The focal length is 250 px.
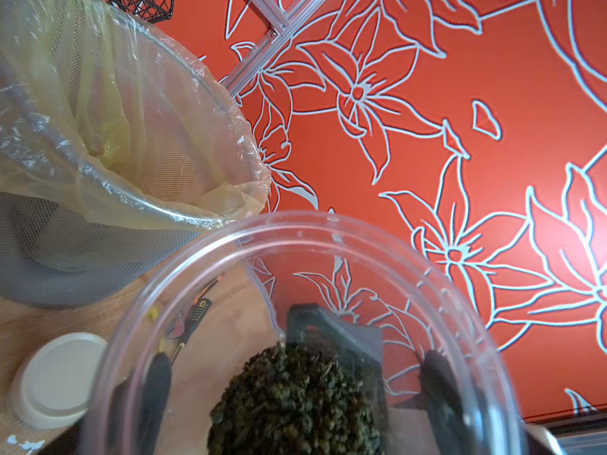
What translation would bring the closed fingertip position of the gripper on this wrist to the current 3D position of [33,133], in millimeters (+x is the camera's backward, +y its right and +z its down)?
(-58, -169, -104)

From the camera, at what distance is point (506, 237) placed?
1.769 ft

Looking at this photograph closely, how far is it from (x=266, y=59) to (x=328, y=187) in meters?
0.367

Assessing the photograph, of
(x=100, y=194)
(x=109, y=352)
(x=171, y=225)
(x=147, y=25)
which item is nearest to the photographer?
(x=109, y=352)

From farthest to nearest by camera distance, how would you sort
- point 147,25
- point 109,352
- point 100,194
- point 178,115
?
point 178,115 → point 147,25 → point 100,194 → point 109,352

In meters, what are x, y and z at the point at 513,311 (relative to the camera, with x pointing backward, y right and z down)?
(-0.555, 0.436, 0.163)

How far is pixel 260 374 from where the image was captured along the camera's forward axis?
0.333 feet

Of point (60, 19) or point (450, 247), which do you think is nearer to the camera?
point (60, 19)

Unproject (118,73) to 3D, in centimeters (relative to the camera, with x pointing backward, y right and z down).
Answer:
(-30.6, -23.2, -18.1)

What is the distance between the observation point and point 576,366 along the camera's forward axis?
53.0 cm

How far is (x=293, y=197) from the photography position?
27.90 inches

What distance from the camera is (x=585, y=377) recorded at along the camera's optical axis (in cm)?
52.7

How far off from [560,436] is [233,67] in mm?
1064

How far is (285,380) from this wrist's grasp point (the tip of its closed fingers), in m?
0.009

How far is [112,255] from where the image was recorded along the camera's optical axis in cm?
29.4

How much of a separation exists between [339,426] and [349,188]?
1.910 ft

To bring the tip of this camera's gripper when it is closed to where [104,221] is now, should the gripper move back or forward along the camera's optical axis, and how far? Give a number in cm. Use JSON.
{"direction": "forward", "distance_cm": 9.9}

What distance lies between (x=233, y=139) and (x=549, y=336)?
0.696 m

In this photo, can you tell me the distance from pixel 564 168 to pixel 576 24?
0.779ft

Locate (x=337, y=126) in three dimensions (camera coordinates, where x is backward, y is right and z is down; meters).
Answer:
(-0.636, 0.085, -0.236)

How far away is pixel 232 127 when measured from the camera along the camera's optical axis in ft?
1.120

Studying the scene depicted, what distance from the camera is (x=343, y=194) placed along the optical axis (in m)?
0.654

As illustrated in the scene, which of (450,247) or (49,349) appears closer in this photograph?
(49,349)

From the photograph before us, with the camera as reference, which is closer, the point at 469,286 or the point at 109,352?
the point at 109,352

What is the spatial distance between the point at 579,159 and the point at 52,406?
832 millimetres

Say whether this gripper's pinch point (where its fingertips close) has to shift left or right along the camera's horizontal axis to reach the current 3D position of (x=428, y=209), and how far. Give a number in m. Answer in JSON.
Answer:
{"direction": "right", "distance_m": 0.283}

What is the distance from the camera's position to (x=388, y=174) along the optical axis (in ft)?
1.992
